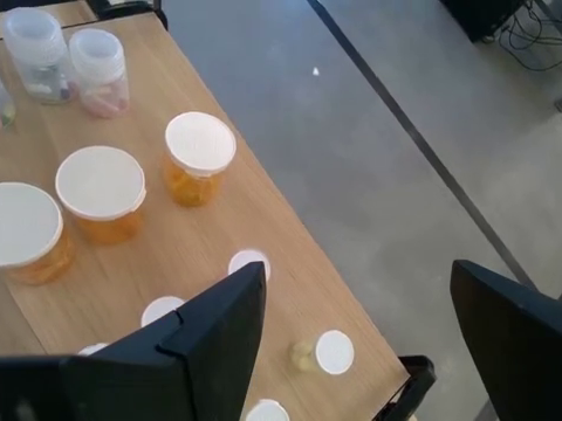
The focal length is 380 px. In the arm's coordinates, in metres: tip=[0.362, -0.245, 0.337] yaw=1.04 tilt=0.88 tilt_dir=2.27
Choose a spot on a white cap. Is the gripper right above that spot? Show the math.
White cap: pixel (5, 221)
Where the gripper would land: (240, 349)
Gap right in the image ≈ -0.137 m
Gap up in the image ≈ 0.048 m
Image right, in the arm's axes = (cos(yaw), sin(yaw)) = (cos(1.04), sin(1.04)) = (0.506, 0.862)
Image up, in the arm's axes = (-sin(yaw), cos(yaw)) = (-0.862, 0.506)
Move = gap right × image right + gap up × image up = -0.137 × (0.506, 0.862) + 0.048 × (-0.862, 0.506) = (-0.111, -0.094) m
Goal = tip + move = (0.362, -0.245) + (-0.111, -0.094) = (0.251, -0.339) m
Length of the move = √((-0.111)² + (-0.094)²) = 0.145 m
Lined up (within 0.02 m)? 0.145 ≥ 0.02, so no
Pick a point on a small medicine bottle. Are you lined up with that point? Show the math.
Small medicine bottle: pixel (33, 34)
Where the gripper would land: (240, 349)
Gap right in the image ≈ -0.163 m
Gap up in the image ≈ 0.178 m
Image right, in the arm's axes = (cos(yaw), sin(yaw)) = (cos(1.04), sin(1.04)) = (0.506, 0.862)
Image up, in the arm's axes = (-sin(yaw), cos(yaw)) = (-0.862, 0.506)
Move = gap right × image right + gap up × image up = -0.163 × (0.506, 0.862) + 0.178 × (-0.862, 0.506) = (-0.236, -0.050) m
Goal = tip + move = (0.362, -0.245) + (-0.236, -0.050) = (0.126, -0.295) m
Length of the move = √((-0.236)² + (-0.050)²) = 0.241 m
Lined up (within 0.02 m)? 0.241 ≥ 0.02, so no
